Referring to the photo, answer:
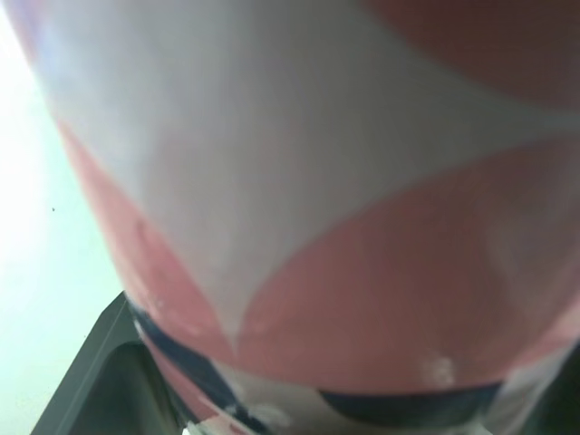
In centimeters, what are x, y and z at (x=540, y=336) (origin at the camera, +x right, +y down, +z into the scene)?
(6.8, 3.3, 9.6)

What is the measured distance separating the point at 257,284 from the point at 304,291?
0.012 metres

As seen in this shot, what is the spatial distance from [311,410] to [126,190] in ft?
0.264

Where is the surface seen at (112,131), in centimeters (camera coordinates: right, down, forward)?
(-5.5, -2.6, 10.8)

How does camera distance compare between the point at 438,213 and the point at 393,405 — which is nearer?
the point at 393,405

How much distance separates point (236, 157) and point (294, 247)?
0.030 metres

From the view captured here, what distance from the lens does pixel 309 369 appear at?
8.2 centimetres

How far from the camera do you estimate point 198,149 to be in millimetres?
99

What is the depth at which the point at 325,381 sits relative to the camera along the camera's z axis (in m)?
0.081

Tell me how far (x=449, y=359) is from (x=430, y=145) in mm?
58

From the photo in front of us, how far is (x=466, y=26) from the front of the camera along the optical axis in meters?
0.095

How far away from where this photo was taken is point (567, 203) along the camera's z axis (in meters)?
0.111

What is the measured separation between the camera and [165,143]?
10.1 cm

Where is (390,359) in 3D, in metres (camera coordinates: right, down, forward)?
(0.024, 0.034, 0.085)

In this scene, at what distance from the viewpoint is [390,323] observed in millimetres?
90

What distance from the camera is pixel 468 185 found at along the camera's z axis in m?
0.106

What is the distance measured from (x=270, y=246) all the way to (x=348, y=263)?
0.074 feet

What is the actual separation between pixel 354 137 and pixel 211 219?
0.047 meters

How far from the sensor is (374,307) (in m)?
0.093
